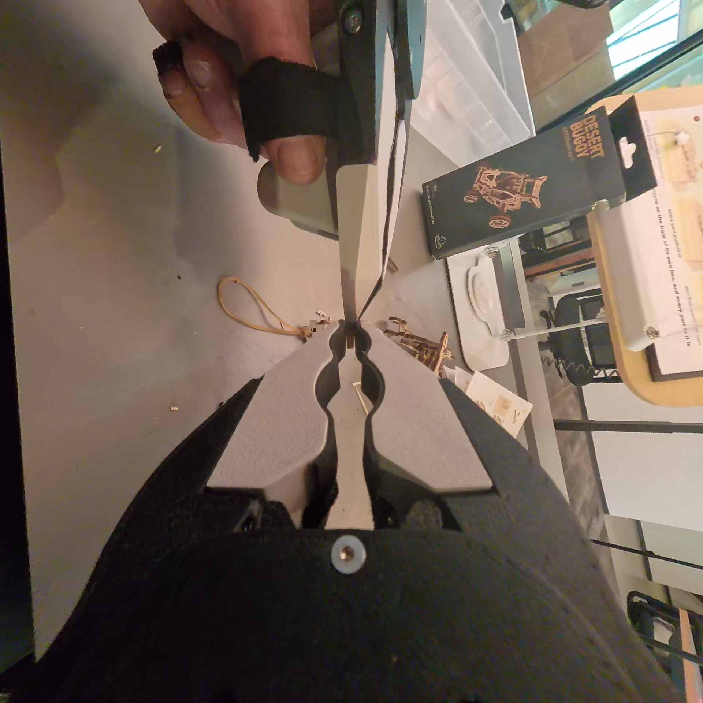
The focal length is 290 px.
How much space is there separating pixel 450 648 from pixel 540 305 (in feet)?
12.633

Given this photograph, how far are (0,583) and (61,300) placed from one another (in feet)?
0.366

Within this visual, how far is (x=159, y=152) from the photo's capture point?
6.70 inches

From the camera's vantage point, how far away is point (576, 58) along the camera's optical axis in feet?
7.490

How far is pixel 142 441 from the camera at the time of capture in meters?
0.144

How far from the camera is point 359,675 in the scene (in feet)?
0.125

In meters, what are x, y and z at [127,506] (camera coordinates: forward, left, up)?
(0.136, 0.103, -0.072)

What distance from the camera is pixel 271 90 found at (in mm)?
104

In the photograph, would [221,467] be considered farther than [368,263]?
No

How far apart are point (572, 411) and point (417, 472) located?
444.3 cm

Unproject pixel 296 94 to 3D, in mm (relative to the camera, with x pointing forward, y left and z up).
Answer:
(104, 19, 90)

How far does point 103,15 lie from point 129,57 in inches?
0.80

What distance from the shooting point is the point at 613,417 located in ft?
11.622

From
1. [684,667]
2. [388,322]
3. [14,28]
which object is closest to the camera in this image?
[14,28]

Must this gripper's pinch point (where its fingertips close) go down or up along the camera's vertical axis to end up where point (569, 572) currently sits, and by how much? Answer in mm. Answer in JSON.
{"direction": "down", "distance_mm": 53}

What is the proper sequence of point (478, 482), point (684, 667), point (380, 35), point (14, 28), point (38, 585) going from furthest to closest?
point (684, 667), point (14, 28), point (38, 585), point (380, 35), point (478, 482)

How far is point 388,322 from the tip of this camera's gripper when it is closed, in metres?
0.146

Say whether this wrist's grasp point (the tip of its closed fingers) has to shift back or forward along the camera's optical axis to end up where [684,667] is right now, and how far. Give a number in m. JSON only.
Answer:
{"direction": "forward", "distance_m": 1.277}

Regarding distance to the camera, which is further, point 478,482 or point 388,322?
point 388,322

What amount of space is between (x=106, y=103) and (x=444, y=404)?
22.5cm

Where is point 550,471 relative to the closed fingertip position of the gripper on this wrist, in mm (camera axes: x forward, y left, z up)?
(408, -378, -243)

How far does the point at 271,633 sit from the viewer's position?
0.135 feet

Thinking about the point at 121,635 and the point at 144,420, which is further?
the point at 144,420

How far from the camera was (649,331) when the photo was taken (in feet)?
0.936

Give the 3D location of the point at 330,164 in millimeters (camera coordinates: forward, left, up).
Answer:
(122, 9, 77)

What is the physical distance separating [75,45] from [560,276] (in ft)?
15.561

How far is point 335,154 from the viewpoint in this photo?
11.9 cm
